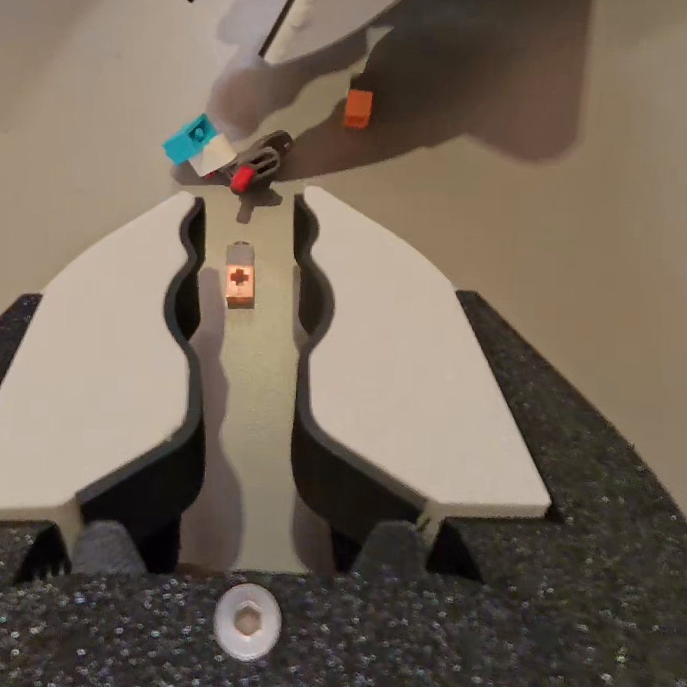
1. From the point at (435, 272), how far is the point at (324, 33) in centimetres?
Looks like 7.1 cm.
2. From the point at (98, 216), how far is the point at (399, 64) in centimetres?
Looks like 11.6 cm.
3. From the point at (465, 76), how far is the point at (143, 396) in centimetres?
Looks like 16.8 cm.
